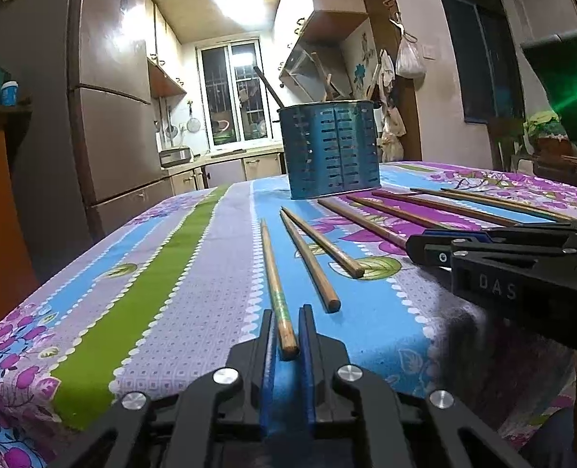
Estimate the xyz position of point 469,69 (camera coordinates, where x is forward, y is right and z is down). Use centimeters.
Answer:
(142.3, 116.2, -108.2)

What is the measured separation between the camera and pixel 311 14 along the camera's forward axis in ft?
4.882

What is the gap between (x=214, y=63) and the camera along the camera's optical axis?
10.304 feet

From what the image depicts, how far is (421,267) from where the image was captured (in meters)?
0.170

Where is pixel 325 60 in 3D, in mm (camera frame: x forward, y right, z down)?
(2075, 297, -1401)

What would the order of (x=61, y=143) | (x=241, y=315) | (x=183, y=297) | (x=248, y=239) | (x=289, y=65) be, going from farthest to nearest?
(x=289, y=65)
(x=61, y=143)
(x=248, y=239)
(x=183, y=297)
(x=241, y=315)

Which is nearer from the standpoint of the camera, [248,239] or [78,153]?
[248,239]

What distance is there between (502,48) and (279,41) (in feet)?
7.116

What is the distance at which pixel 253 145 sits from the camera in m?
3.391

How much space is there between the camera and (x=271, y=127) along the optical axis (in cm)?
347.6

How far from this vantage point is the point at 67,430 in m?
0.088

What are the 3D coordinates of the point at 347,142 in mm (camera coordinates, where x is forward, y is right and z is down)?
(415, 86, -135)

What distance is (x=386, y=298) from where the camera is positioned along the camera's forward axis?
0.143 meters

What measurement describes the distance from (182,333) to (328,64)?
2439mm

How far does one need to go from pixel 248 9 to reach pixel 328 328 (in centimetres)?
327.0

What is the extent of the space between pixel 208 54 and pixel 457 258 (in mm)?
3870

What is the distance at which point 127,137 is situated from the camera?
2.880 feet

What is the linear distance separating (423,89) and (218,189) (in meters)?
1.293

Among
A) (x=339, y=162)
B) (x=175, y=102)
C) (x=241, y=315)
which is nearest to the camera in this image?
(x=241, y=315)

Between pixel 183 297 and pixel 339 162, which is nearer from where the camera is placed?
pixel 183 297

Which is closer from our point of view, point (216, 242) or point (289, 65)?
point (216, 242)

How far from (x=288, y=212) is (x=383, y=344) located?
25.1cm

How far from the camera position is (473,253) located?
0.108 metres
